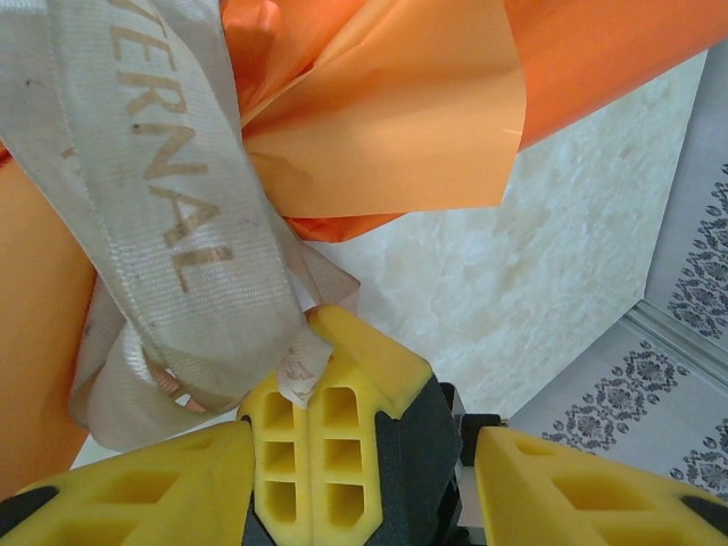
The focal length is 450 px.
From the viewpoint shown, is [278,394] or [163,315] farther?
[278,394]

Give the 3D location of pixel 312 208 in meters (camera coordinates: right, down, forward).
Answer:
(-0.015, -0.023, 0.148)

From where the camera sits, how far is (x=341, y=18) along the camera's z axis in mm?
125

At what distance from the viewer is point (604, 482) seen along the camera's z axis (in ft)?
0.225

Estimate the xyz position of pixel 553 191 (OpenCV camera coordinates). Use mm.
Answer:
(150, -65, 339)

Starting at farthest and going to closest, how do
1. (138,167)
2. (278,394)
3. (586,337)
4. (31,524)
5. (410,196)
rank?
(586,337)
(410,196)
(278,394)
(138,167)
(31,524)

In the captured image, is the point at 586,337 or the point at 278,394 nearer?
the point at 278,394

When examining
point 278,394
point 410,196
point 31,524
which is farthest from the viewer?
point 410,196

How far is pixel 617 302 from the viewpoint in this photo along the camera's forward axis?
0.597 metres

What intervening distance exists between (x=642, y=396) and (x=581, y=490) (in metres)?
0.678

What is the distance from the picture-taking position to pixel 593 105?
172 millimetres

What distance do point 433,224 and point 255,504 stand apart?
203 mm

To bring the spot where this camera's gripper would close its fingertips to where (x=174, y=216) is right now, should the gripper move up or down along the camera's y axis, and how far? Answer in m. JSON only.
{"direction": "up", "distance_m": 0.045}

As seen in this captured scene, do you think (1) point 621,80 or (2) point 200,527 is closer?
(2) point 200,527

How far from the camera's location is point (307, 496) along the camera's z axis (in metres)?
0.112

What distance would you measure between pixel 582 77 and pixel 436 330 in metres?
0.238

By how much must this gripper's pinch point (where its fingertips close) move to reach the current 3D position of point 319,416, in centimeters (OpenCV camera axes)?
(-1.0, 0.2, 2.1)

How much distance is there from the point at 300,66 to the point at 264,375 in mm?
87

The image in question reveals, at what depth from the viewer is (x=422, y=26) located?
136 mm

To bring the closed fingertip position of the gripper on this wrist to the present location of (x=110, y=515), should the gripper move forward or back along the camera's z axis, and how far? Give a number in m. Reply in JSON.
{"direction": "back", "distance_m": 0.035}

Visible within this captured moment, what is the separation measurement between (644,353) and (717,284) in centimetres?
16.5

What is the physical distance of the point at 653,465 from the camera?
0.581m

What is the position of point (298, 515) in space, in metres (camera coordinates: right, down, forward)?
(-0.015, 0.060, 0.112)

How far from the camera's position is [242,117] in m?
0.124

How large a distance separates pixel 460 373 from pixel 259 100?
1.226 feet

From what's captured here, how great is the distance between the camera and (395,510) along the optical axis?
102 mm

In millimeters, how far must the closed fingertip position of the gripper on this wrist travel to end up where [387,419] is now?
15
